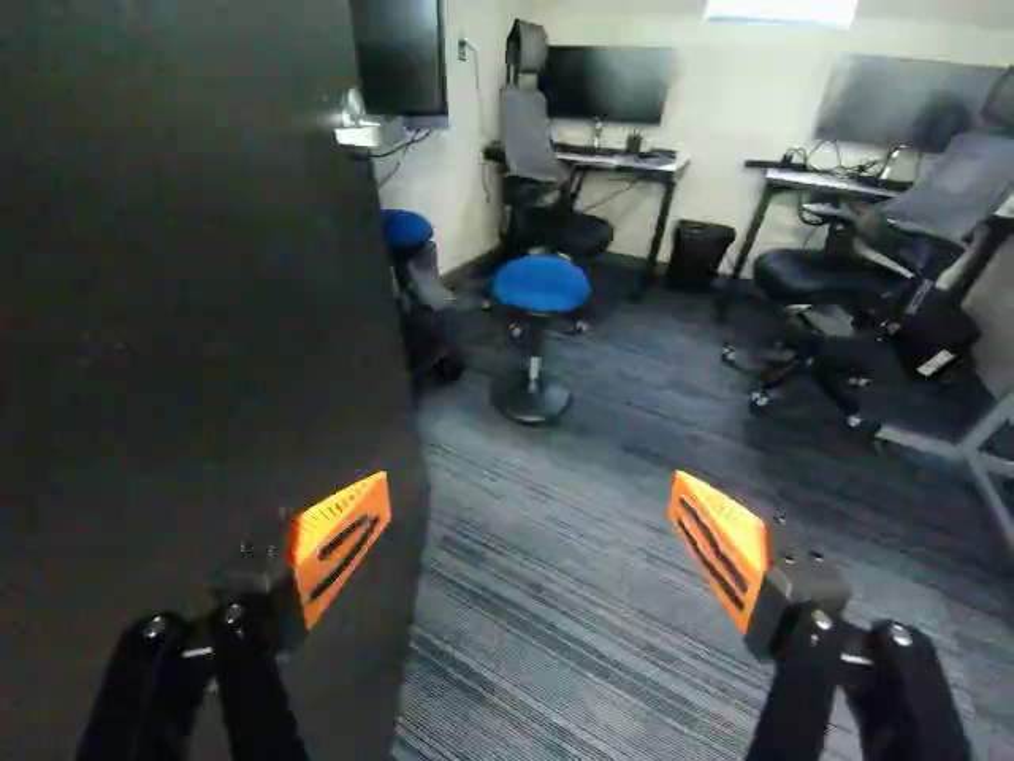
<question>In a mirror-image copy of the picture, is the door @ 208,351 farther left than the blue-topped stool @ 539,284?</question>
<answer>no</answer>
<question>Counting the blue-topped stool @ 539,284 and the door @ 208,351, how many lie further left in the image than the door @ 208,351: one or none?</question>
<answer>none</answer>
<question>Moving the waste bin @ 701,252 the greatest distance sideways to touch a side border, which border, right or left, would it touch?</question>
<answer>left</answer>
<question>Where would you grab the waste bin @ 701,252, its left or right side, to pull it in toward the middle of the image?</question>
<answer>left</answer>
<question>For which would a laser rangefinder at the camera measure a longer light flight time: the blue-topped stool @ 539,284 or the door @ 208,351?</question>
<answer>the blue-topped stool</answer>
